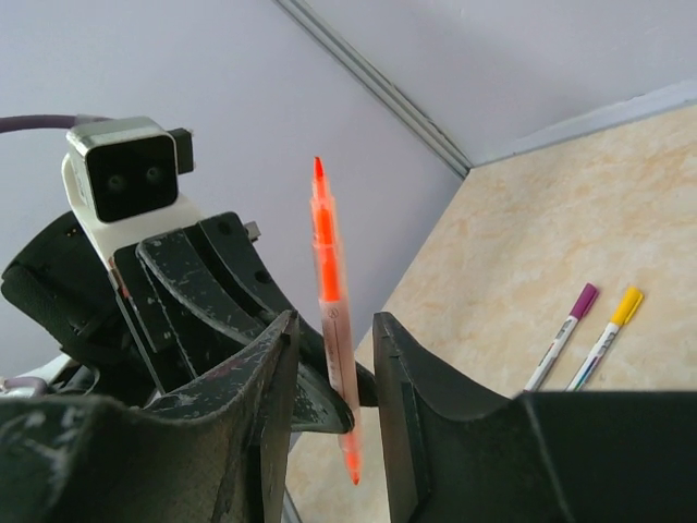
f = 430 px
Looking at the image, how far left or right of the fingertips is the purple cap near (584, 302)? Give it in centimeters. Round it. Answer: right 25 centimeters
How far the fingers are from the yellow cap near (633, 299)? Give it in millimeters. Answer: about 373 millimeters
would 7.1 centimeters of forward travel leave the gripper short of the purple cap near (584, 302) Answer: yes
